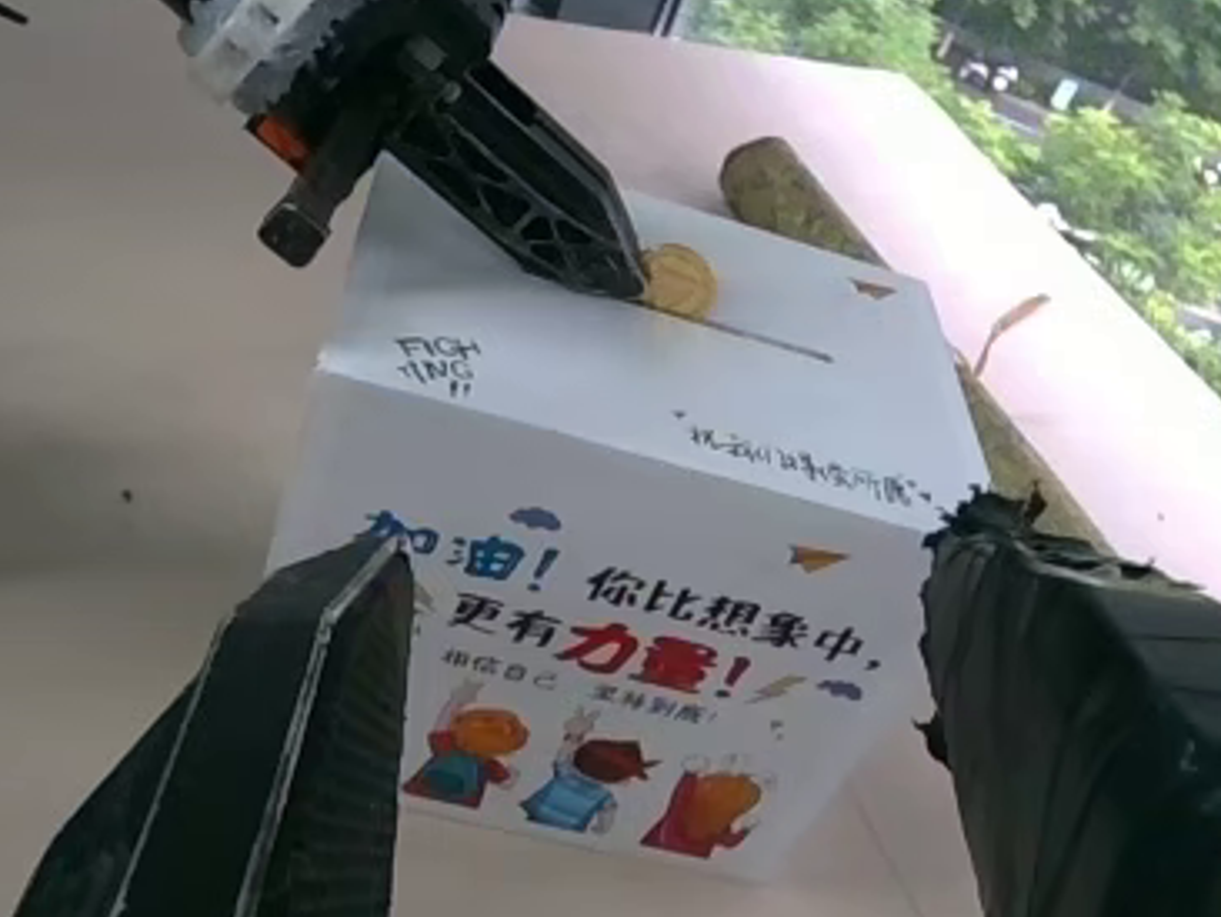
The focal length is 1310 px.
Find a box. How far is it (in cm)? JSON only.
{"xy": [665, 518], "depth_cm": 31.8}
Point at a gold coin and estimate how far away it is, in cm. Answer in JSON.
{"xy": [678, 275], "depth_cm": 35.6}
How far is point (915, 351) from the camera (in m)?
0.367
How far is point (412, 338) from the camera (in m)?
0.309
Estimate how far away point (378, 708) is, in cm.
8.8
